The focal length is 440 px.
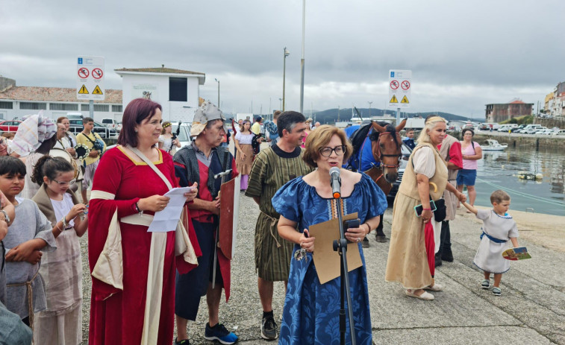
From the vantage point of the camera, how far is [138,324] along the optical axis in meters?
2.97

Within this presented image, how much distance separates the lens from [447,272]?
6219mm

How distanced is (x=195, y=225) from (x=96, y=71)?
23.2 feet

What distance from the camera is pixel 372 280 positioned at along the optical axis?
19.0 ft

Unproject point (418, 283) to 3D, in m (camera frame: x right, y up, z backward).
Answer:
(1.59, -1.30, -5.18)

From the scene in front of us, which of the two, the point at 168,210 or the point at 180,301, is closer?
the point at 168,210

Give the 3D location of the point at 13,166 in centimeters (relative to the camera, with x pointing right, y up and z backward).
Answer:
(-179, 4, -294)

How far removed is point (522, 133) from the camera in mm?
72438

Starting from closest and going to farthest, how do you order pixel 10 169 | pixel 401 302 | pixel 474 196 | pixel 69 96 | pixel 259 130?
1. pixel 10 169
2. pixel 401 302
3. pixel 474 196
4. pixel 259 130
5. pixel 69 96

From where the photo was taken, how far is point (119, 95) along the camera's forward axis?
71.4 meters

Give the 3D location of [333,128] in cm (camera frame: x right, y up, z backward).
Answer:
(35, 30, -301)

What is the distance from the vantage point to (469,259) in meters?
6.86

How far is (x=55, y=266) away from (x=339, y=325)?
223 centimetres

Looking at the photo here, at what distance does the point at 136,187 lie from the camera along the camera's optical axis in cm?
296

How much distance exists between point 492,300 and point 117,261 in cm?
437

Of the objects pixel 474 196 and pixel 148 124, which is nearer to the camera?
pixel 148 124

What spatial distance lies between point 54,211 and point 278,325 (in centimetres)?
231

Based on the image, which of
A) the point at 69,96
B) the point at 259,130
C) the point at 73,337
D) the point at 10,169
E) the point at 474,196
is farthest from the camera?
the point at 69,96

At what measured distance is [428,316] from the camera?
4730 mm

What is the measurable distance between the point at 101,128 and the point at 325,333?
38587 millimetres

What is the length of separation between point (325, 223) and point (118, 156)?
56.3 inches

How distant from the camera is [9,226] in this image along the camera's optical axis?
9.00 ft

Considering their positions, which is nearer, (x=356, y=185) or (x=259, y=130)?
(x=356, y=185)
